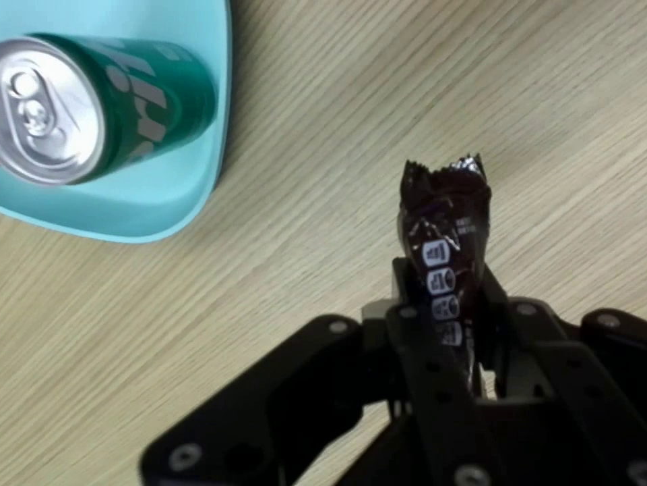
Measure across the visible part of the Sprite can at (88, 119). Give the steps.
Real span ≈ 5.6 cm
Edge pixels: (85, 181), (94, 37)
Span in the image = √((94 - 85)² + (181 - 37)²) = 144 px
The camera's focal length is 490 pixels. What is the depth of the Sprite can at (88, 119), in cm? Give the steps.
Depth = focal length · real span / span in the image = 490 · 5.6 / 144 = 19.1 cm
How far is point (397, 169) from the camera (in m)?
0.278
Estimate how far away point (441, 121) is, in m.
0.264
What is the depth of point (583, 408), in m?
0.083
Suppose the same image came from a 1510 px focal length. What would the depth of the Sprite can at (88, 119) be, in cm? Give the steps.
Depth = focal length · real span / span in the image = 1510 · 5.6 / 144 = 58.7 cm
